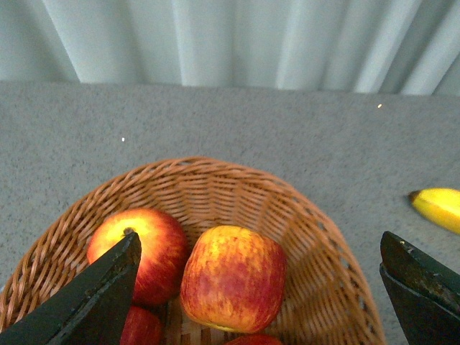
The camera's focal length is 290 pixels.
Can you see the apple? Answer yes or no.
Yes
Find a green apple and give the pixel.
I don't see any green apple in this image.
